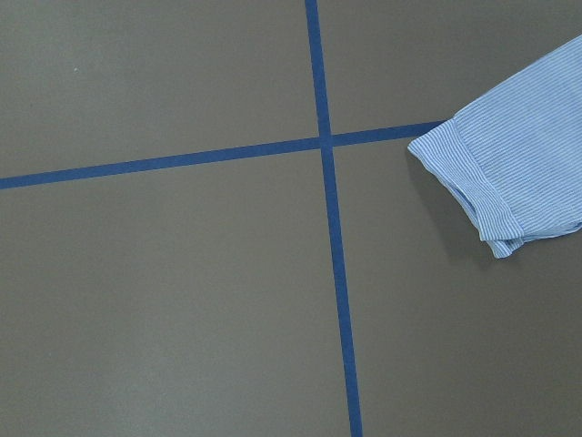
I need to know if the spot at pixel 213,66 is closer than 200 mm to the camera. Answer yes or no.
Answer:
No.
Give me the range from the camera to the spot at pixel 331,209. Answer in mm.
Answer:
356 mm.
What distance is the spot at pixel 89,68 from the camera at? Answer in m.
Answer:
0.382 m.
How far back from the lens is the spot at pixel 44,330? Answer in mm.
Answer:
395 mm.
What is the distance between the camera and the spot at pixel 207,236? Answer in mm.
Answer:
371 mm.
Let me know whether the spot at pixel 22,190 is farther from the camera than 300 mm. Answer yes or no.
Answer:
Yes.
